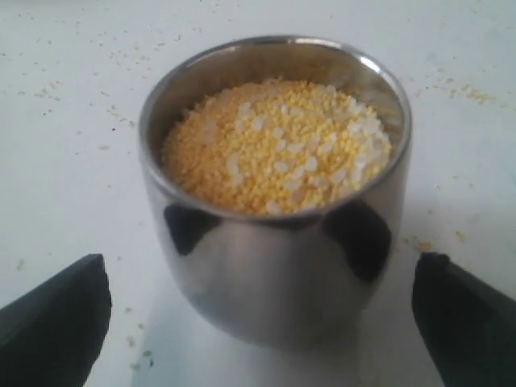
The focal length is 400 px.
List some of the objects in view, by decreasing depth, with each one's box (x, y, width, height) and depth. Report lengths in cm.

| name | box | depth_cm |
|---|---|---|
| white granule | [239, 102, 13, 13] | 11.3 |
| white granule | [235, 120, 8, 12] | 10.8 |
| white granule | [252, 115, 15, 16] | 10.8 |
| white granule | [277, 139, 10, 13] | 10.1 |
| white granule | [307, 135, 13, 17] | 10.1 |
| white granule | [287, 143, 17, 10] | 10.0 |
| white granule | [319, 142, 15, 11] | 10.0 |
| white granule | [227, 153, 12, 22] | 9.8 |
| white granule | [274, 161, 15, 12] | 9.7 |
| white granule | [304, 156, 14, 16] | 9.7 |
| white granule | [291, 165, 14, 14] | 9.6 |
| white granule | [331, 168, 16, 17] | 9.5 |
| white granule | [283, 179, 19, 12] | 9.3 |
| stainless steel cup | [139, 35, 272, 312] | 9.2 |
| white granule | [266, 200, 15, 14] | 9.0 |

